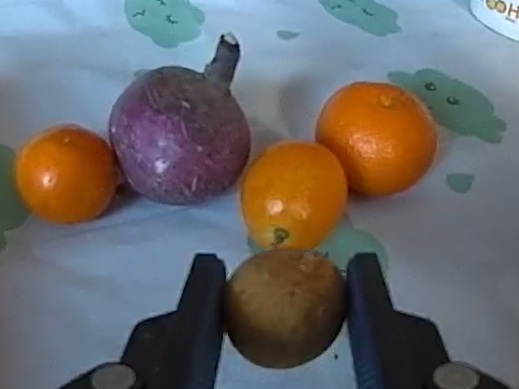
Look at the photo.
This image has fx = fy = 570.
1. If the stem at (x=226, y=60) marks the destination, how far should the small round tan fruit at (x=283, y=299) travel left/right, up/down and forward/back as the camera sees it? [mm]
20 to the left, 55 up and 88 forward
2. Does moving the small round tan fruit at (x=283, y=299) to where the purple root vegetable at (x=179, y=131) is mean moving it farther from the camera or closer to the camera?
farther
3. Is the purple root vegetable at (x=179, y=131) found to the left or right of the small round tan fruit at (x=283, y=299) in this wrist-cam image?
left
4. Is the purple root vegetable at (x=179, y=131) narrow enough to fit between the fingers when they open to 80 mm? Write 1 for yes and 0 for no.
1
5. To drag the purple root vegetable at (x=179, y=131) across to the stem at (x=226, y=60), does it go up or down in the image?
up
